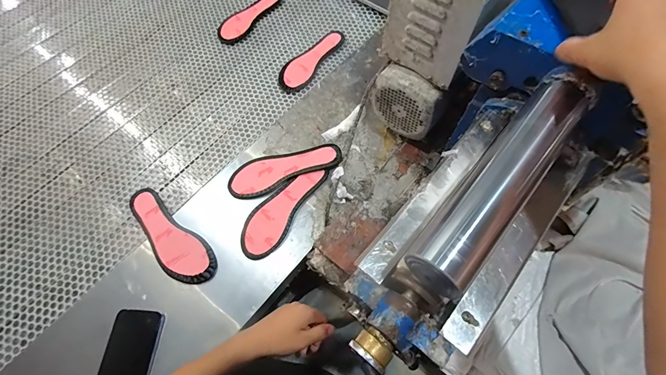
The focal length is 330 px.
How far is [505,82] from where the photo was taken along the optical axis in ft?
1.334

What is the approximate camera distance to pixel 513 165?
0.301 metres

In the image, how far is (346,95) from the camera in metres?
0.774

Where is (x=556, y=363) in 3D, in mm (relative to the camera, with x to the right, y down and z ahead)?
(348, 274, 512)

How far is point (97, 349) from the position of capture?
53.3 cm

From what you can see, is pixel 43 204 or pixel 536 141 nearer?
pixel 536 141

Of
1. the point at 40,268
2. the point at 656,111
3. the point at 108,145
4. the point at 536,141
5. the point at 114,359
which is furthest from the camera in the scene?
the point at 108,145

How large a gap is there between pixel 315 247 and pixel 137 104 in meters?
0.583

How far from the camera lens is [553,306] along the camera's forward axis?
0.541 m

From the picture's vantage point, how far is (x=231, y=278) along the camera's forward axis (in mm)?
597

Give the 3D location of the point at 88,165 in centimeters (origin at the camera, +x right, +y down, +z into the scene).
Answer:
(-54.1, -4.8, 72.7)

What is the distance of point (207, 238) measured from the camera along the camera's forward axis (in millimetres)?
628

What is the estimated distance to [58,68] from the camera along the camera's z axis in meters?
0.859

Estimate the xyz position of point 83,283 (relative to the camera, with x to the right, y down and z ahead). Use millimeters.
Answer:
(-472, 181, 621)

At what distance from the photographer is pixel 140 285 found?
0.583 m

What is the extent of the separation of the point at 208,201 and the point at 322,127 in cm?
28.8

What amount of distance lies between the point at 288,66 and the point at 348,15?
0.801 feet

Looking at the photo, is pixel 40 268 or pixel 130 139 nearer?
pixel 40 268

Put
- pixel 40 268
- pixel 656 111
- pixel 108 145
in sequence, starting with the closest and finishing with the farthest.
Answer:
pixel 656 111 → pixel 40 268 → pixel 108 145

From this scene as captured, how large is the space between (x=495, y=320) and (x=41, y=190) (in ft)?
3.055

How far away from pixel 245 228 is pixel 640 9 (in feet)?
1.948

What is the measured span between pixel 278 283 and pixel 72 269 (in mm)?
406

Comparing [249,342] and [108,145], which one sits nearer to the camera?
[249,342]
